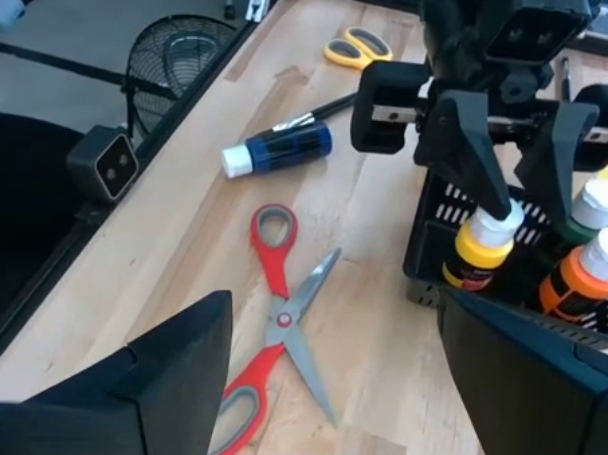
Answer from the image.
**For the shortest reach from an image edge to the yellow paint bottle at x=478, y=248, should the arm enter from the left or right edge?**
right

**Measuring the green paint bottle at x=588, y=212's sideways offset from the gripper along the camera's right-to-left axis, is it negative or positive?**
negative

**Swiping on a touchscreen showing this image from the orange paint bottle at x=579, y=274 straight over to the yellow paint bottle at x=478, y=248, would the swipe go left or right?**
left

